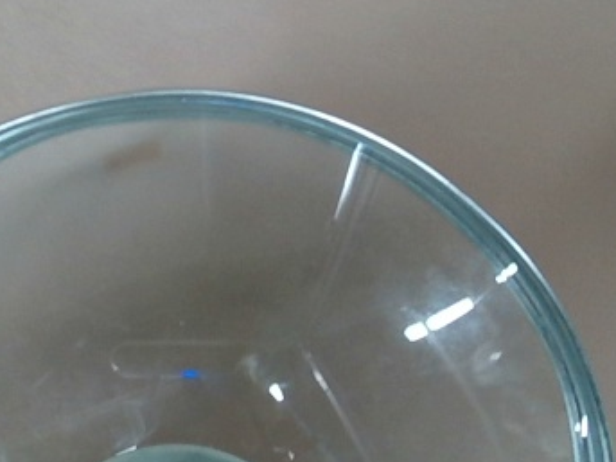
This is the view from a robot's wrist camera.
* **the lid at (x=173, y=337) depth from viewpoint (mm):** 308
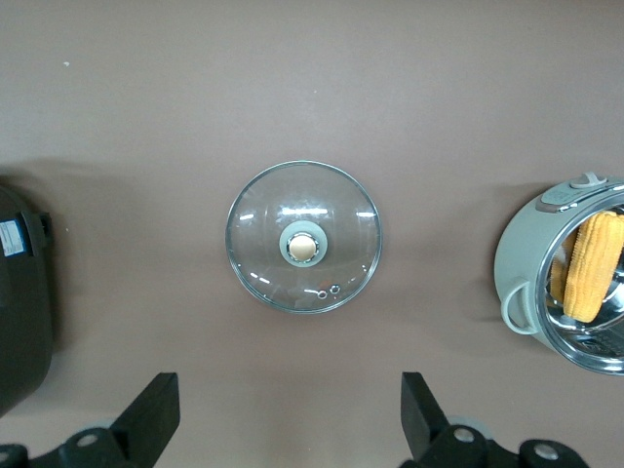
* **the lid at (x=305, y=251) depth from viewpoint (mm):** 533
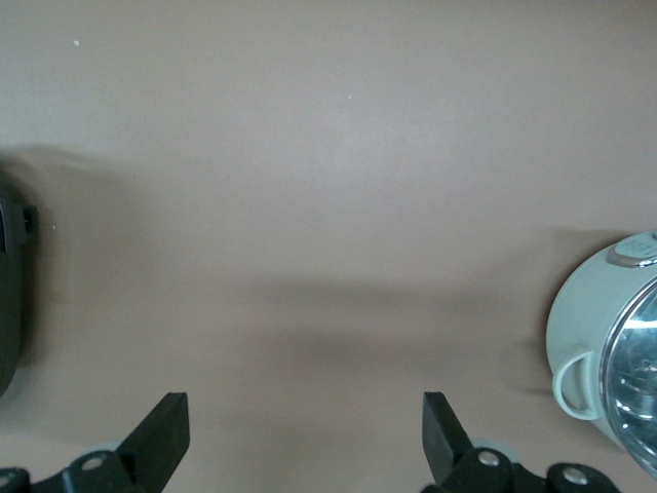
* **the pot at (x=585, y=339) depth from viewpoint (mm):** 409
